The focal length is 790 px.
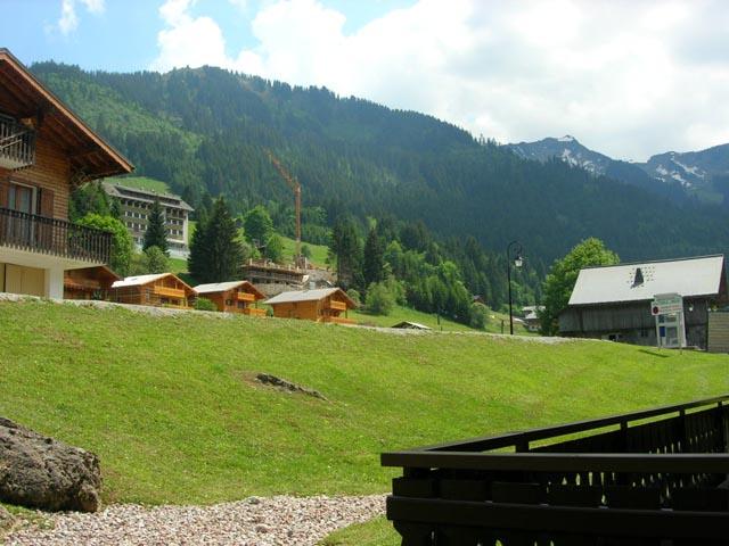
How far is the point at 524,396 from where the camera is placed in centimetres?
3312

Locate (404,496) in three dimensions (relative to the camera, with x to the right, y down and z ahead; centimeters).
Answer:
(28, 154, 543)

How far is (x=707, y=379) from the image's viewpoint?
145 feet

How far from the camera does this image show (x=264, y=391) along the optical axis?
79.6 feet

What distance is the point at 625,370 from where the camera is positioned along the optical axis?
149 feet

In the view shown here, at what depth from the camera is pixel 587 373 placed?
42.0 meters

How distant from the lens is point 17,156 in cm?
3384

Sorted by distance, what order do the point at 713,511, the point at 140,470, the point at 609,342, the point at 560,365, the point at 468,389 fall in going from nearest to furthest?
the point at 713,511 → the point at 140,470 → the point at 468,389 → the point at 560,365 → the point at 609,342

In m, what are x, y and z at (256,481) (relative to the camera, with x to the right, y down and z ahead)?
(-2.27, 4.41, 16.62)

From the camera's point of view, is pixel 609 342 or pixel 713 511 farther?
pixel 609 342

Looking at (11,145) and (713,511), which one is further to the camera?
(11,145)

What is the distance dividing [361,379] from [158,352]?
7539 mm

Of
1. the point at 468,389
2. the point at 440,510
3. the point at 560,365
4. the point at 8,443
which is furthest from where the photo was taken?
the point at 560,365

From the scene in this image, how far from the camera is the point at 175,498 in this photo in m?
14.4

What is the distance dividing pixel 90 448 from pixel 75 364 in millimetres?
7272

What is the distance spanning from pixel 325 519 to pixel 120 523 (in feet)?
10.8

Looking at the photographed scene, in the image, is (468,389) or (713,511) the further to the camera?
(468,389)

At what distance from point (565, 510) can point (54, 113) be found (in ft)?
117

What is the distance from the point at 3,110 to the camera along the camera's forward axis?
34.8m

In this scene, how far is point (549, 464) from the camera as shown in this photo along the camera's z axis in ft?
16.1

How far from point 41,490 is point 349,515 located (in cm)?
502

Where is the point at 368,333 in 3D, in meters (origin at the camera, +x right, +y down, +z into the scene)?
(0.20, 2.99, 38.75)

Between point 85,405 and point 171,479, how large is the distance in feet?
15.4
